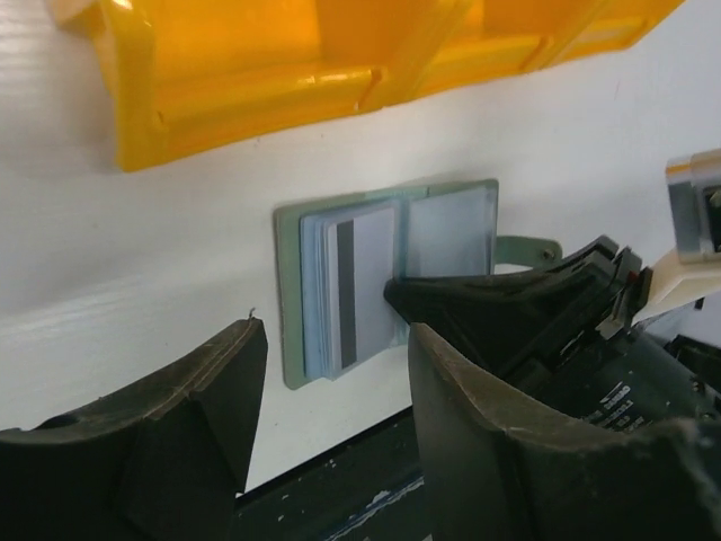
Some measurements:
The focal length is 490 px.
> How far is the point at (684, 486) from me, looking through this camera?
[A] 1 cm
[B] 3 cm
[B]
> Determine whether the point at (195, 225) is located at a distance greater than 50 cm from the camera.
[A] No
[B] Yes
[A]
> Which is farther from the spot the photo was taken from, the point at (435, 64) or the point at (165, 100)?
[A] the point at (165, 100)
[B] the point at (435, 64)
[B]
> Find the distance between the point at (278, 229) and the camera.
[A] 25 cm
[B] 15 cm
[A]
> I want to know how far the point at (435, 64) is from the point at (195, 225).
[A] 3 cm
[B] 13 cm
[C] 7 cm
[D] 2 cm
[B]
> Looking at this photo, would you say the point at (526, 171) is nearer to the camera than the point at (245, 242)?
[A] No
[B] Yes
[A]
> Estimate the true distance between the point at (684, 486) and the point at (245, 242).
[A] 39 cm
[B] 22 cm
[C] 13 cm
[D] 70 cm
[B]
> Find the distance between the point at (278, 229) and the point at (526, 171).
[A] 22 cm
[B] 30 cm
[A]
